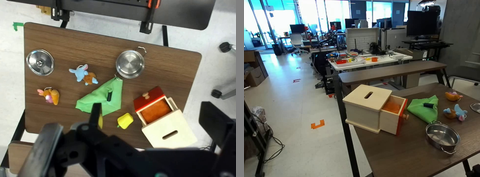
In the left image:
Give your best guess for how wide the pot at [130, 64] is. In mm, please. 103 mm
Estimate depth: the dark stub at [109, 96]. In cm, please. 66.1 cm
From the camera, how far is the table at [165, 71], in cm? 66.6 cm
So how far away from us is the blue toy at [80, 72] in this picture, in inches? 25.3 in
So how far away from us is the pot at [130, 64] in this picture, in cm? 65.4 cm
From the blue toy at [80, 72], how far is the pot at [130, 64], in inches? 7.2 in
